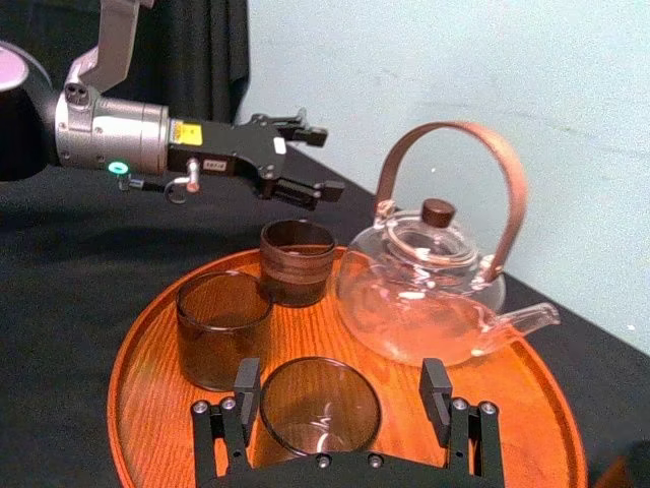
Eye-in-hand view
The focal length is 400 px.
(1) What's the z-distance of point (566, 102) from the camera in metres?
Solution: 0.423 m
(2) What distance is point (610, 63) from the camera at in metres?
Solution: 0.386 m
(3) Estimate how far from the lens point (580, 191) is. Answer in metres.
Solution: 0.427 m
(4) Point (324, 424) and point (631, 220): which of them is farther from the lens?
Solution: point (631, 220)
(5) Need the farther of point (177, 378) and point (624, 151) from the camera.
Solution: point (624, 151)
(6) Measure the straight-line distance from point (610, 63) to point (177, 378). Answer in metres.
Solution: 0.483 m
